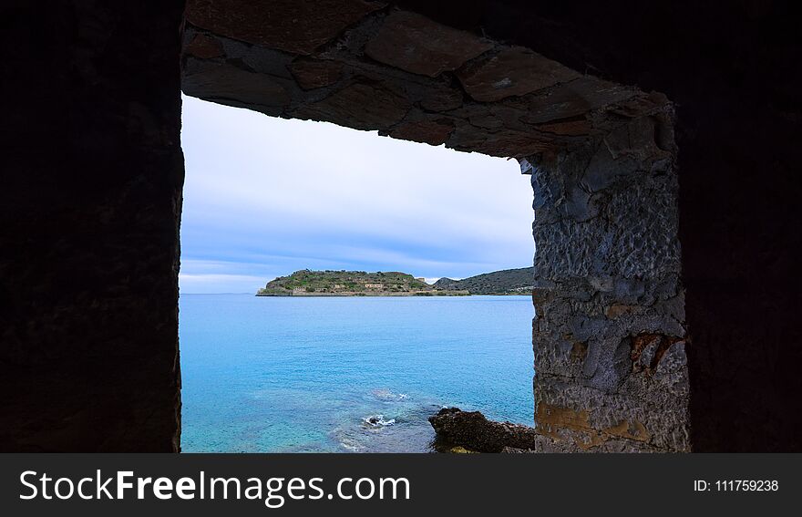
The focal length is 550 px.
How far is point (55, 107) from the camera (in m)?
0.965
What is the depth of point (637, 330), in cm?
163.9
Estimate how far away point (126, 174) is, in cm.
100.0
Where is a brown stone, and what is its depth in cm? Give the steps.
Pixel: (423, 45)
Endpoints: (370, 40), (491, 47)
Apparent span = sqrt((491 - 370)^2 + (47 - 40)^2) = 121 px
Actual span ≈ 28.0 cm
Distance = focal length * actual span / apparent span = 550 * 28.0 / 121 = 127.3 cm
